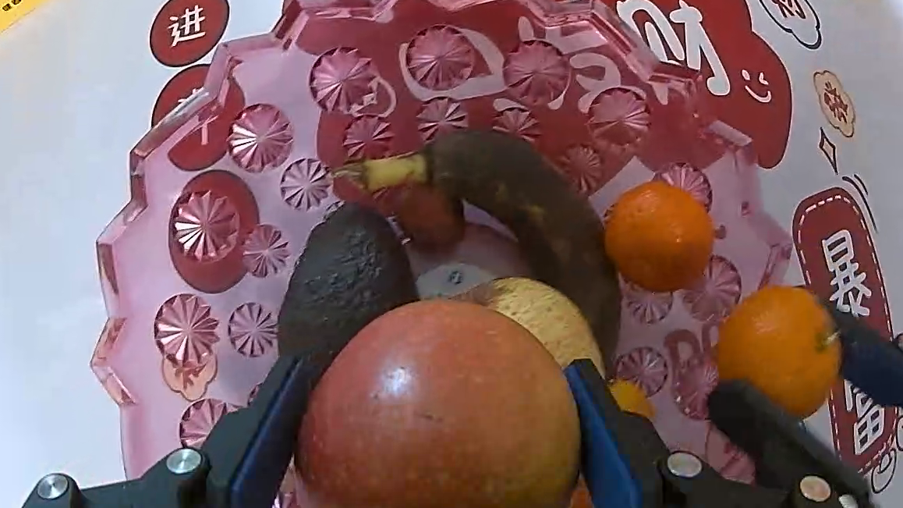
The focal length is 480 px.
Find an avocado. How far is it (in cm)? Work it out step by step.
Pixel: (345, 288)
Edge pixels: (277, 330), (397, 237)
Size in pixels = √((397 - 277)² + (330 - 237)²) = 152 px
True size ≈ 5.9 cm
Depth = focal length × true size / size in pixels = 480 × 5.9 / 152 = 18.6 cm
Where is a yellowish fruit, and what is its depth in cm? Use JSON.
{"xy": [548, 319], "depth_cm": 15.6}
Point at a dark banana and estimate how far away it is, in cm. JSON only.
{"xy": [540, 218], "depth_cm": 18.9}
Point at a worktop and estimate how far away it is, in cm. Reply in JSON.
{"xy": [26, 155], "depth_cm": 23.0}
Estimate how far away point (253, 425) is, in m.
0.086
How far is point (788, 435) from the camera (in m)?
0.084
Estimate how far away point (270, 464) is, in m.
0.085
